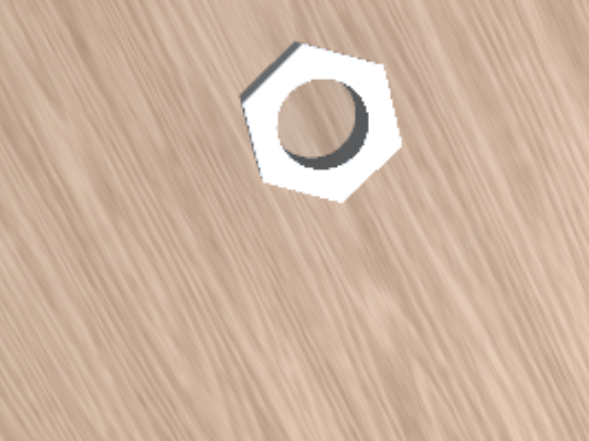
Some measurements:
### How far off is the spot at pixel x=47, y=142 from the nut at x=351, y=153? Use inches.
Around 3.5 inches.

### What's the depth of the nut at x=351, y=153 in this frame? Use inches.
Around 10.1 inches.

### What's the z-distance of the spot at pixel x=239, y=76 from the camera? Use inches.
Around 10.4 inches.

